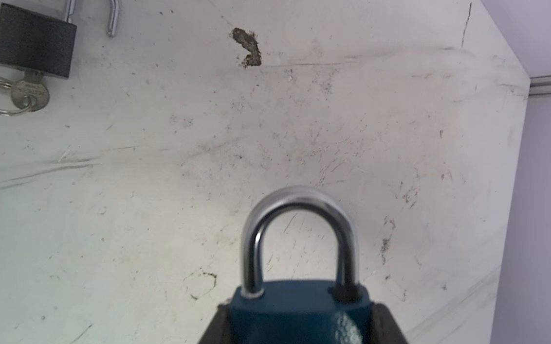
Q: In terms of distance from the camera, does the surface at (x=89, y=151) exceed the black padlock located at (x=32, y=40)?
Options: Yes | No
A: Yes
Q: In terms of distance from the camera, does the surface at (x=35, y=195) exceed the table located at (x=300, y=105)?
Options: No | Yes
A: No
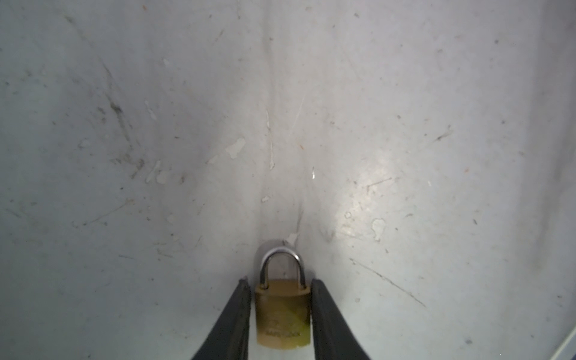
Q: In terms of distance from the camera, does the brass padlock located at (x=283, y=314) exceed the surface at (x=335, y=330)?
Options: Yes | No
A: Yes
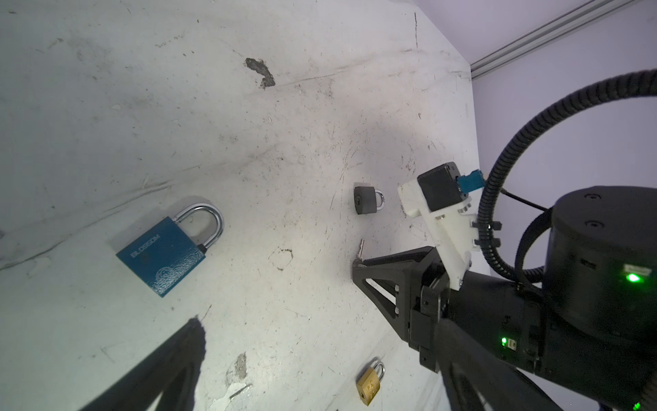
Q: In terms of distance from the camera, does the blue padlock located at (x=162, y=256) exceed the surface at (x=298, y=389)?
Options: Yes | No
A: No
